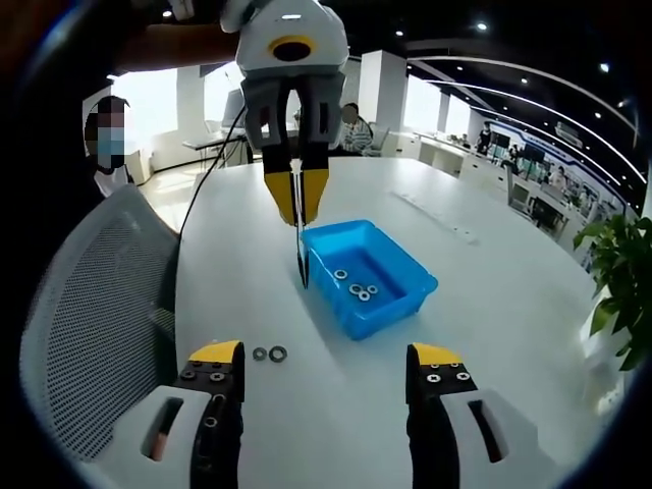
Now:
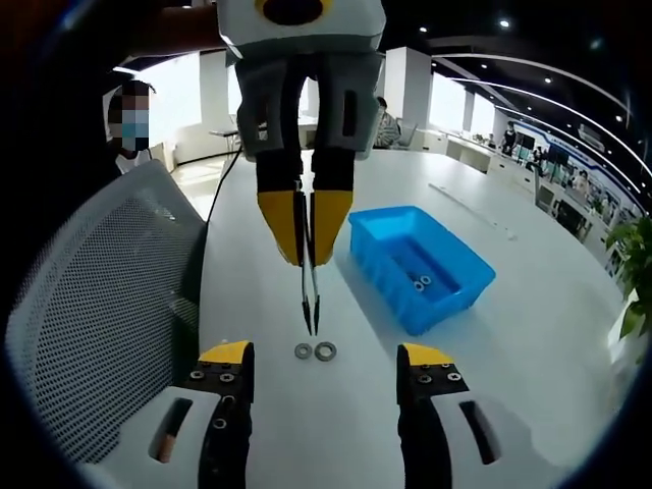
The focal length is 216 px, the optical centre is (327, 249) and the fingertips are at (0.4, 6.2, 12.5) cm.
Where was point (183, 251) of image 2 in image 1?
[160, 266]
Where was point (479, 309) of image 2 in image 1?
[425, 315]
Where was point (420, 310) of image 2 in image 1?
[359, 318]
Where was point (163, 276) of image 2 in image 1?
[145, 288]
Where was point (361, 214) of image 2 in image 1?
[311, 231]
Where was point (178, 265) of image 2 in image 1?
[156, 279]
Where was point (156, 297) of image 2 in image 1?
[139, 308]
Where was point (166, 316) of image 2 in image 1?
[147, 324]
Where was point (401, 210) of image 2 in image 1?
[353, 224]
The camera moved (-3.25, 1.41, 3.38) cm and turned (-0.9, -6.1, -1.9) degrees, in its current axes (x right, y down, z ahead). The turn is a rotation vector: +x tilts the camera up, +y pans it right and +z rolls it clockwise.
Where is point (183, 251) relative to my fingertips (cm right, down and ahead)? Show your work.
In image 1: (160, 266)
Lens distortion: too large to triangulate
Estimated depth ≈ 26.5 cm
Right of the camera ≈ -20.9 cm
Down from the camera ≈ 0.2 cm
Offset = (right, down, depth) − fingertips = (-20.9, 0.2, 26.5) − (0.4, 6.2, 12.5) = (-21.3, -6.0, 14.0) cm
If I closed now, would that point be between the fingertips? no
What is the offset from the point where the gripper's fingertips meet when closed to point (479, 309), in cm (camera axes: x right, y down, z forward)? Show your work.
In image 1: (425, 315)
Lens distortion: too large to triangulate
Estimated depth ≈ 21.3 cm
Right of the camera ≈ 19.0 cm
Down from the camera ≈ 7.4 cm
Offset = (right, down, depth) − fingertips = (19.0, 7.4, 21.3) − (0.4, 6.2, 12.5) = (18.6, 1.2, 8.8) cm
If I closed now, would that point be between the fingertips? no
